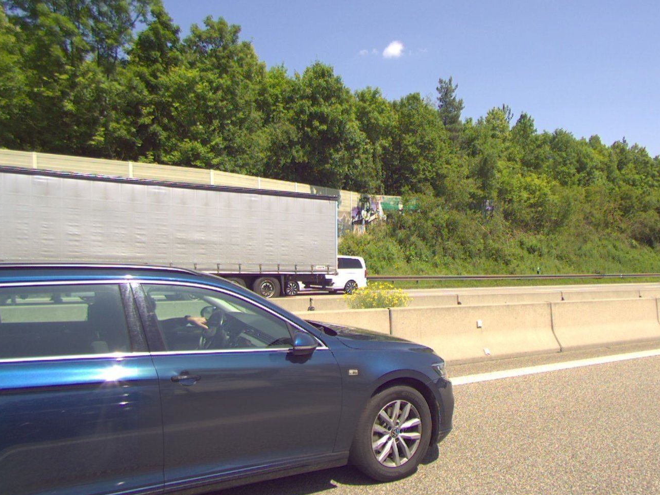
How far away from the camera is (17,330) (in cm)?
353

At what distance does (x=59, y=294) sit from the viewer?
8.56 feet

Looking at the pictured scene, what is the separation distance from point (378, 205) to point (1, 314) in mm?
42191

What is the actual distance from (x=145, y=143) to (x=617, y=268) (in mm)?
45343

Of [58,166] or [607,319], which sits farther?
[58,166]

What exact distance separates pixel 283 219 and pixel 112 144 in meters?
16.3

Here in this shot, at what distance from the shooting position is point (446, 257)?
40.3m

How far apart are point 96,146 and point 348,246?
15923 mm

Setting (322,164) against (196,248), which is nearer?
(196,248)

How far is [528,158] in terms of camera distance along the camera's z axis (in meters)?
65.3

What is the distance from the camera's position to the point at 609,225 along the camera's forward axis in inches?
2397

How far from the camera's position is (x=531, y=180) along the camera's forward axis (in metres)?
54.1

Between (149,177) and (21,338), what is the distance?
2280 cm

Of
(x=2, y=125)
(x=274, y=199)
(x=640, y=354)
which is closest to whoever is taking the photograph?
(x=640, y=354)

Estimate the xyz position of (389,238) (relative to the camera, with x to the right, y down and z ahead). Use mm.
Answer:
(4754, -709, 40174)

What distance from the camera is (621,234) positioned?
63.3m

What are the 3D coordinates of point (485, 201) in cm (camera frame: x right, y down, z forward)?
(1632, -466, 5280)

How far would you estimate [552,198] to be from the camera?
167 ft

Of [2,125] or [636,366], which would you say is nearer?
[636,366]

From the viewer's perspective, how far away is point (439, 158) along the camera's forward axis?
47.6 m

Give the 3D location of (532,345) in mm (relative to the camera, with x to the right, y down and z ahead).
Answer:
(3346, 1561, 8285)

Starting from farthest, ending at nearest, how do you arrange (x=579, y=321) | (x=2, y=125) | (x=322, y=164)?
1. (x=322, y=164)
2. (x=2, y=125)
3. (x=579, y=321)

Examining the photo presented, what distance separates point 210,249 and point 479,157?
37393 mm
